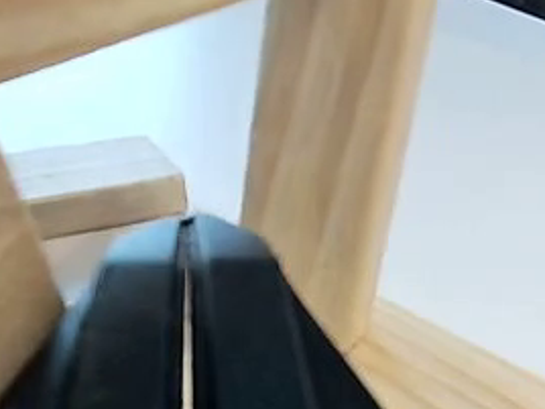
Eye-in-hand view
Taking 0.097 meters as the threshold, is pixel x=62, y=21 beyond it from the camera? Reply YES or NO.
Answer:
NO
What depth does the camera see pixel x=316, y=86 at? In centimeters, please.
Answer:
14.9 centimeters
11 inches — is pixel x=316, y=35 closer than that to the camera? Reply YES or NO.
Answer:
YES
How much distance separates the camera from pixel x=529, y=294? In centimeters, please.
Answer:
24.2 centimeters
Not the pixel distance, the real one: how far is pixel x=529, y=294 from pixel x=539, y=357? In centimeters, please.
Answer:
3.2 centimeters
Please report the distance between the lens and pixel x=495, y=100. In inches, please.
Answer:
15.3 inches
